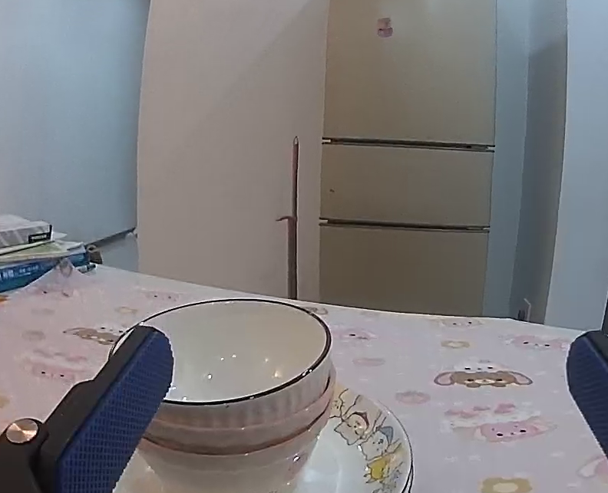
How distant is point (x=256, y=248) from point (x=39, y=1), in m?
2.355 meters
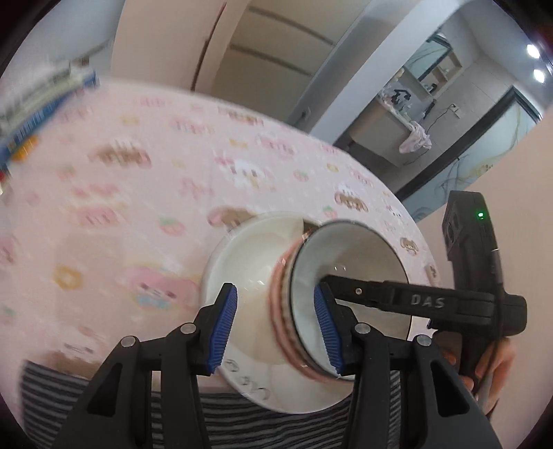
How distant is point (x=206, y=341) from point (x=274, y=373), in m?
0.131 meters
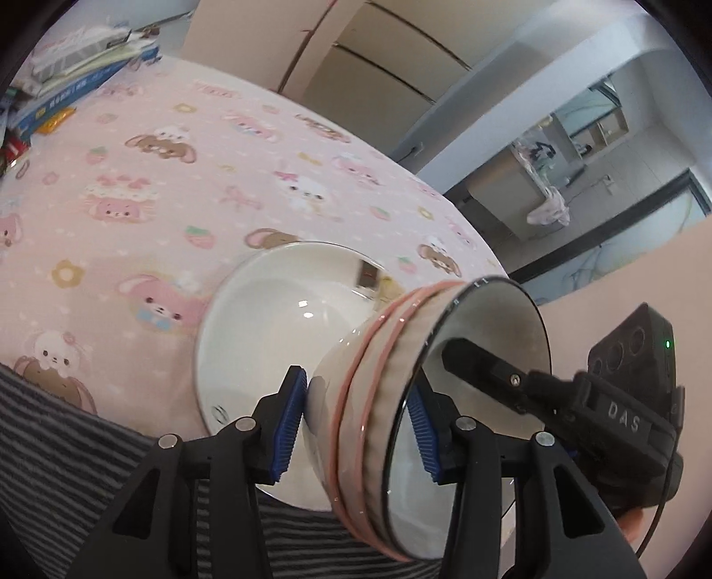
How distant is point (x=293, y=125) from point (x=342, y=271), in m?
0.275 meters
